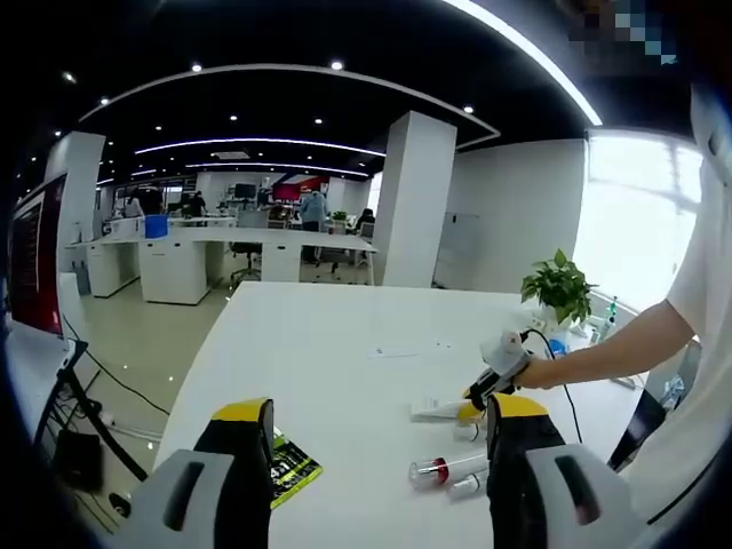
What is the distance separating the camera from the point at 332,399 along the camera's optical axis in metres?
0.435

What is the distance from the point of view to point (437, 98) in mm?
2045

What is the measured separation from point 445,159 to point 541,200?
1.274 metres

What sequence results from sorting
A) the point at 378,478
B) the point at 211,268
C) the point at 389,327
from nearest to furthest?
the point at 378,478
the point at 389,327
the point at 211,268

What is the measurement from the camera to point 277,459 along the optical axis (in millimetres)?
275

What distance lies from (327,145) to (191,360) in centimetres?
453.2

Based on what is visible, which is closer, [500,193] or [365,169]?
[500,193]

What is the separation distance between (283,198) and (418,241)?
3.306 m

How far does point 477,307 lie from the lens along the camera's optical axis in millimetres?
1134

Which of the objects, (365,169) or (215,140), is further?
(365,169)

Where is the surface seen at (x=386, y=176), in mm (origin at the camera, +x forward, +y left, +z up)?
(2969, -126, 1493)

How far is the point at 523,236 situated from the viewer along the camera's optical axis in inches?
96.87

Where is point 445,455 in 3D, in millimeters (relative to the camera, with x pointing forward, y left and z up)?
(329, -117, -283)

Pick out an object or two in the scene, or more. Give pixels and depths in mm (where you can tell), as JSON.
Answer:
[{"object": "potted plant", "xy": [557, 286], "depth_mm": 819}, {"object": "red-banded bottle", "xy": [448, 469], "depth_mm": 282}, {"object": "cable", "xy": [572, 404]}, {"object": "tube", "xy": [438, 408], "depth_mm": 427}]

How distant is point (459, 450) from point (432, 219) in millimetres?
2822

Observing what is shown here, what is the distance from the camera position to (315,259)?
3.487 meters

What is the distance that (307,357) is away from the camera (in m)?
0.558

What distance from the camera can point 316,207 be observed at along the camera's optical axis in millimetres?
4130
